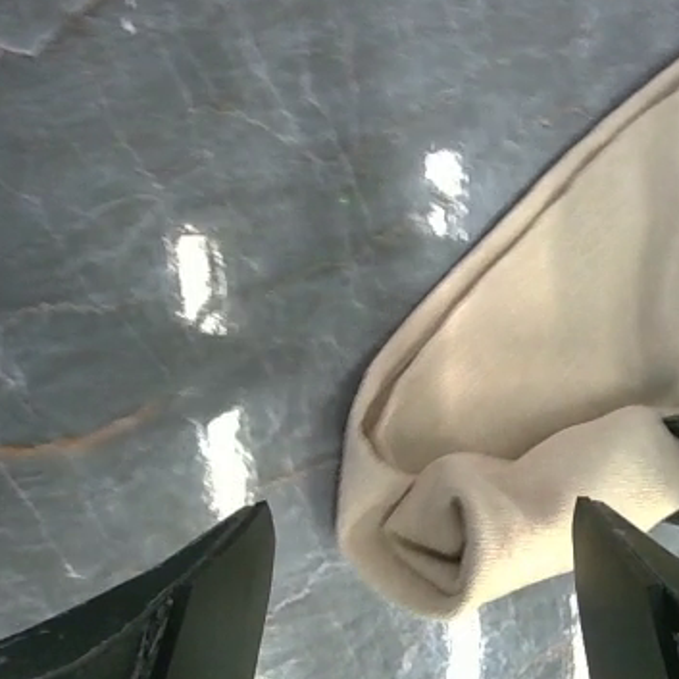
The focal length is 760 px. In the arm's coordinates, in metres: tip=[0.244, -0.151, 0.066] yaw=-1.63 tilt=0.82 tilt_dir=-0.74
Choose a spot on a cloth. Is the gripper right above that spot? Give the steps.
Cloth: at (639, 291)
Spot straight below the gripper: (294, 448)
Error right in the picture ≈ 0.128 m
Error up in the picture ≈ 0.033 m
Picture right, in the arm's axes = (cos(yaw), sin(yaw)) = (cos(-1.63), sin(-1.63)) = (-0.059, -0.998)
Picture up, in the arm's axes = (-sin(yaw), cos(yaw)) = (0.998, -0.059)
Move = error right × picture right + error up × picture up = 0.128 × (-0.059, -0.998) + 0.033 × (0.998, -0.059) = (0.025, -0.130) m
Goal = tip + move = (0.244, -0.151) + (0.025, -0.130) = (0.269, -0.281) m
Distance to move = √(0.025² + (-0.130)²) = 0.132 m
Lined up (within 0.02 m)? 0.132 ≥ 0.02, so no
